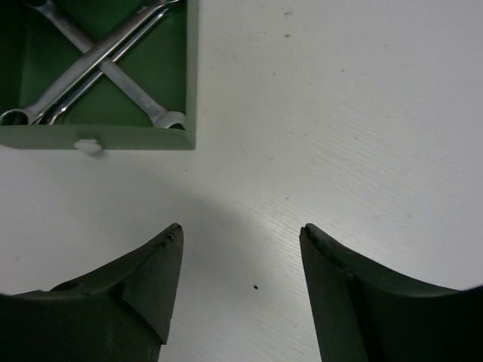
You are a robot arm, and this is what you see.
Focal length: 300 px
<question>Gripper shoves the white knob sideways, camera view: which way does it go, right or left?</question>
<answer>Left</answer>
<question>Should someone behind the camera, looking the same way, grab the white knob with their left or right hand to avoid reaching across their body?</question>
<answer>Left</answer>
<question>Scanning the image from right to left, would you reach the wrenches after or before the gripper?</question>
<answer>After</answer>
